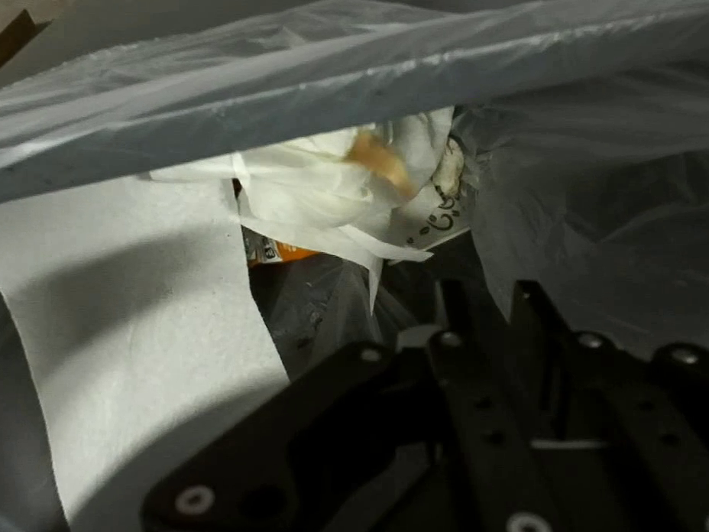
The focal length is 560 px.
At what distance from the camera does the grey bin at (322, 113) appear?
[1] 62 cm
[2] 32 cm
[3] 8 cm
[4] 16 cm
4
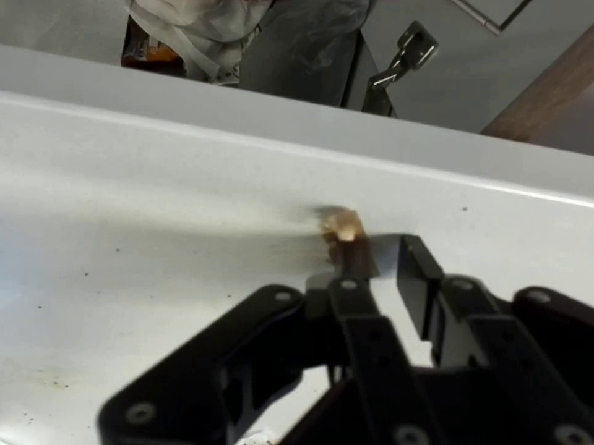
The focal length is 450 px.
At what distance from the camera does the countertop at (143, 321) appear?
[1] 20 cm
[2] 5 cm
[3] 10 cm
1
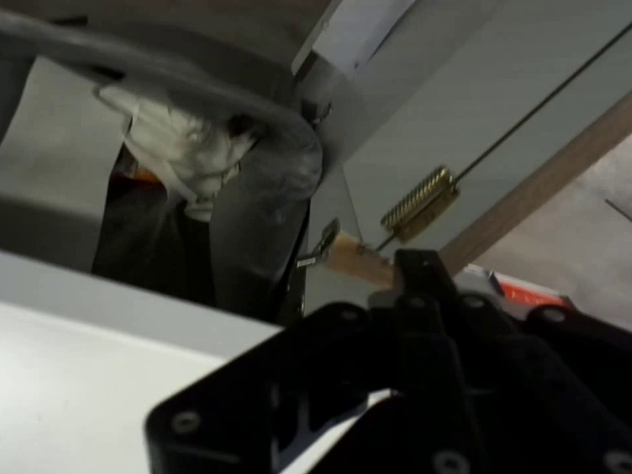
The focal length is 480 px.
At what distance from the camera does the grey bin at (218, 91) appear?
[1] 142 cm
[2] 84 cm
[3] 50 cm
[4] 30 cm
3
